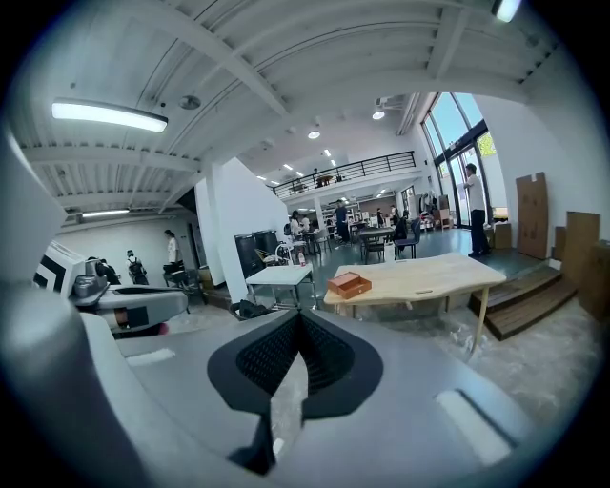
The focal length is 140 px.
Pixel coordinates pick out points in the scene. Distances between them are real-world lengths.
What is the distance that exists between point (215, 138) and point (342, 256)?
3.614m

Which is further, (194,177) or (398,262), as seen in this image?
(194,177)

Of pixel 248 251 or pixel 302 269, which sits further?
pixel 248 251

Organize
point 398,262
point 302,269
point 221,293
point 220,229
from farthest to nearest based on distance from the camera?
point 221,293
point 220,229
point 302,269
point 398,262

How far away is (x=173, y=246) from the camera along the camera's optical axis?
2.921 m

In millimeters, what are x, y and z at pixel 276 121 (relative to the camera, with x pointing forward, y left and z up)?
(1483, 330, 1489)

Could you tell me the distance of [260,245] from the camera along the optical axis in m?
3.479

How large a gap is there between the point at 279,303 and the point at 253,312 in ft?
2.650

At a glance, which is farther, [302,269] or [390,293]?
[302,269]

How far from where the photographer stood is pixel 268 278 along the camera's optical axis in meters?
1.548

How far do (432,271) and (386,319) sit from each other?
88.5 cm

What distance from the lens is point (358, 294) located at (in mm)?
956

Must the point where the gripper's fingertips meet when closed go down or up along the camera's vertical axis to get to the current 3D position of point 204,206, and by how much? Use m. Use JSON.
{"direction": "up", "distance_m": 0.795}

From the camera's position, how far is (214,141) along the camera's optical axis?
1.772m

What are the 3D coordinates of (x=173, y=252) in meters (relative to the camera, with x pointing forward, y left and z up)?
(2.880, 3.215, -0.275)

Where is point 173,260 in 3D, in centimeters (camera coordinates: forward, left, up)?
(283.1, 317.2, -48.2)

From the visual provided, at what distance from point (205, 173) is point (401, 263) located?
3.075 m

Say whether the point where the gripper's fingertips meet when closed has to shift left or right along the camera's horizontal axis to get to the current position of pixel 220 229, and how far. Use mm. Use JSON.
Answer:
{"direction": "left", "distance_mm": 1293}

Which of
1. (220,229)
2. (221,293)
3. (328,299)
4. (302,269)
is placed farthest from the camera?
(221,293)

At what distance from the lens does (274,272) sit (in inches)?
68.92

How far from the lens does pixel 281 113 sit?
4.497 feet

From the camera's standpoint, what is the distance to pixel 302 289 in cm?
232.1

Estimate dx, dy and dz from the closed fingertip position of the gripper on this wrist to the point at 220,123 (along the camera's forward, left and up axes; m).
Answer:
(1.336, 1.089, 1.613)

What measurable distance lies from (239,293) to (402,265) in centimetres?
239.2

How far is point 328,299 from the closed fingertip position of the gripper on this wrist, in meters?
0.989

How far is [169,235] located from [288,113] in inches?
155.65

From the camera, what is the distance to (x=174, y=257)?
9.341 feet
